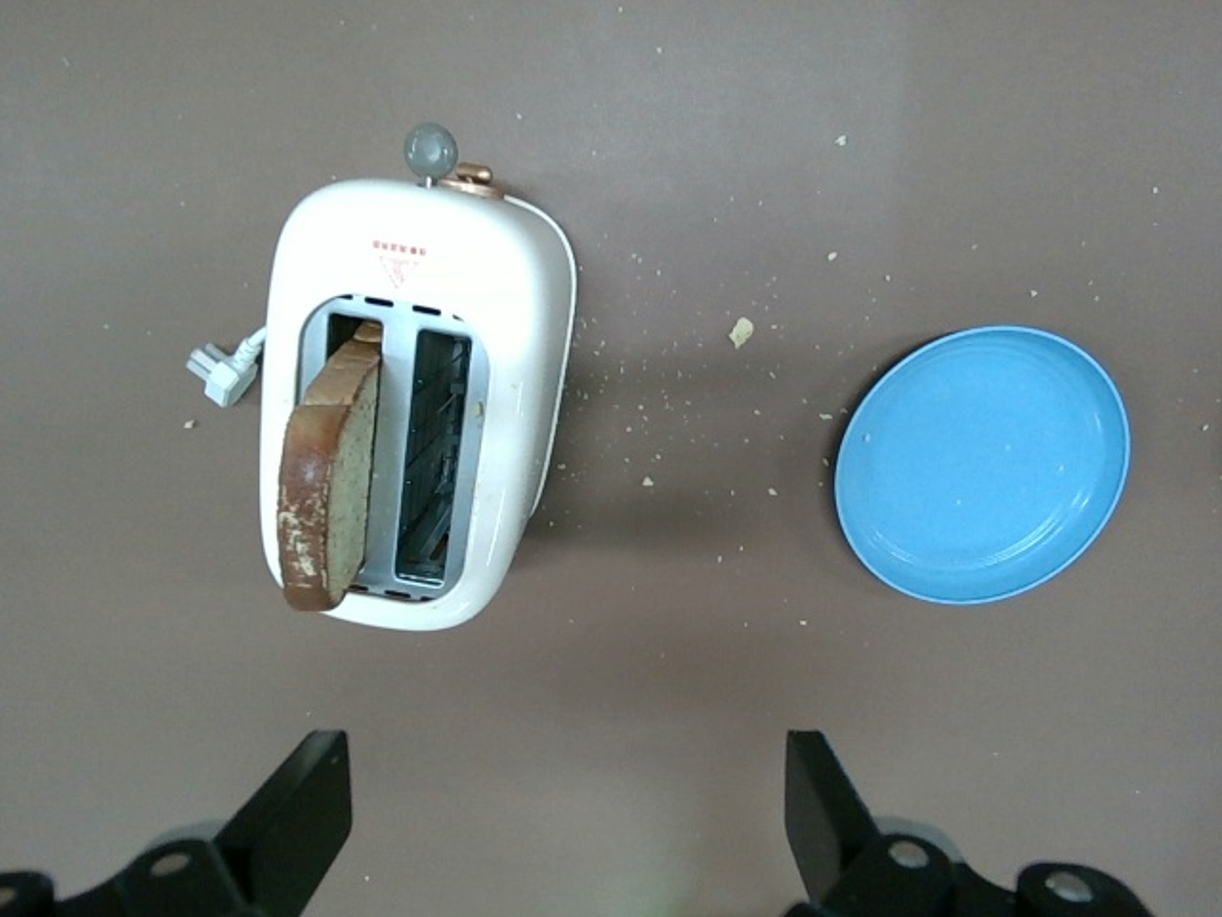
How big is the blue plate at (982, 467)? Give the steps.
True span ~ 19.9 cm
Edge pixels: (874, 573), (1090, 357)
Span in pixels = sqrt((1090 - 874)**2 + (573 - 357)**2) = 305 px
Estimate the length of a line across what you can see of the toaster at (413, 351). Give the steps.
True span ~ 24.2 cm
Edge pixels: (370, 625), (448, 133)
Span in pixels = sqrt((448 - 370)**2 + (625 - 133)**2) = 498 px
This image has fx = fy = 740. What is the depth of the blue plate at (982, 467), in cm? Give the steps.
Depth = focal length * true span / span in pixels = 740 * 19.9 / 305 = 48.3 cm
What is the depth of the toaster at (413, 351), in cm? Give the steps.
Depth = focal length * true span / span in pixels = 740 * 24.2 / 498 = 36.0 cm
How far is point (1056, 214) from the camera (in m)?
0.470
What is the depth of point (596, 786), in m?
0.612
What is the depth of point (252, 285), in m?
0.490
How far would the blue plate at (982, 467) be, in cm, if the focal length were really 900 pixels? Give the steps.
Depth = focal length * true span / span in pixels = 900 * 19.9 / 305 = 58.7 cm
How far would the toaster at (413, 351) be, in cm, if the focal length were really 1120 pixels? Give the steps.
Depth = focal length * true span / span in pixels = 1120 * 24.2 / 498 = 54.4 cm
